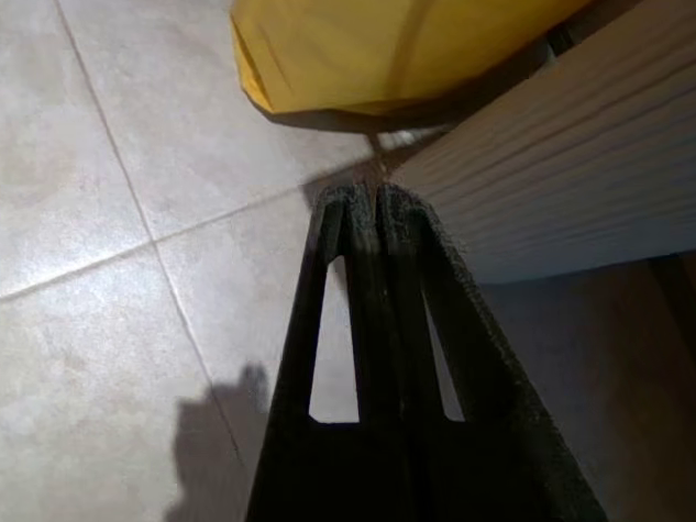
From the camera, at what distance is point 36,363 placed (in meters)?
0.713

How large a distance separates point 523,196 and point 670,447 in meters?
0.563

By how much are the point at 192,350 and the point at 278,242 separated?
0.152m

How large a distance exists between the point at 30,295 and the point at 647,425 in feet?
2.392

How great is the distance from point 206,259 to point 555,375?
437 mm

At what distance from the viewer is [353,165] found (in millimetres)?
830

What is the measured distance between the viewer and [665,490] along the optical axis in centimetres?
88.2

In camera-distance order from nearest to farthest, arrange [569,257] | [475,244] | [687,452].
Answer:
[569,257] → [475,244] → [687,452]

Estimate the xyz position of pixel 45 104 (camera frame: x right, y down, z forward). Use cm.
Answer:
(-31.9, -16.6, 73.4)

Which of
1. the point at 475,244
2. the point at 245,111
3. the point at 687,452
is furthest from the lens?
the point at 687,452

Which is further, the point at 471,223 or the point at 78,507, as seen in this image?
the point at 78,507

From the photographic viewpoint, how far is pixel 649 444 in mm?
886

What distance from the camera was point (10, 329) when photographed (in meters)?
0.711

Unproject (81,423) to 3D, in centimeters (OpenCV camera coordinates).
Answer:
(-26.7, 16.3, 71.6)

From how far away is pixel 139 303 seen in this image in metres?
0.750

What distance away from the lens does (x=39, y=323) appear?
2.359 feet

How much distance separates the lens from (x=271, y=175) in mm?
799

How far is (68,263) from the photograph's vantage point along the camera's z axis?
736 millimetres

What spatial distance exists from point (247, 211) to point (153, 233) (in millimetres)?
106

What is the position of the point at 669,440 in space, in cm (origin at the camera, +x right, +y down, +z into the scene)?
(39.3, 21.8, 89.3)

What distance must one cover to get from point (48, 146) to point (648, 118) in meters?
0.597

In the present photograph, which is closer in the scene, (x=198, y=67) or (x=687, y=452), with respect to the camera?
(x=198, y=67)
